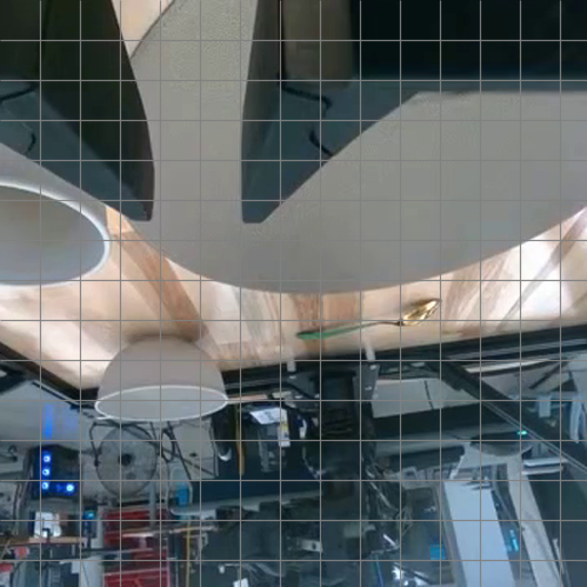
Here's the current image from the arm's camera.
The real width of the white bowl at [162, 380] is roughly 0.14 m.
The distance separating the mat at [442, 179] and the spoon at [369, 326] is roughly 0.28 m.
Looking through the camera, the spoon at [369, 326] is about 0.64 m away.
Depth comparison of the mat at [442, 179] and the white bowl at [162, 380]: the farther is the white bowl.
